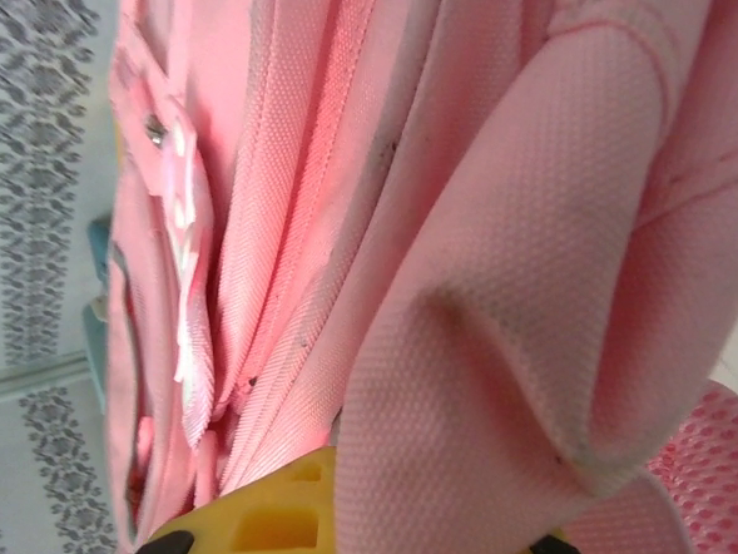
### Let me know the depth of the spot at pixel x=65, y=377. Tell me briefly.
Around 81.5 cm.

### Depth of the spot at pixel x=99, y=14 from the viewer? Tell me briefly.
Roughly 37.7 cm.

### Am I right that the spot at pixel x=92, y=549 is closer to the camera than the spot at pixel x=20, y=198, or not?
No

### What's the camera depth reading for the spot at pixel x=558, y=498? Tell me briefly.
5.9 cm, roughly.

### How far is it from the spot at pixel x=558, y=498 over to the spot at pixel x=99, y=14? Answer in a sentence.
I get 45.5 cm.

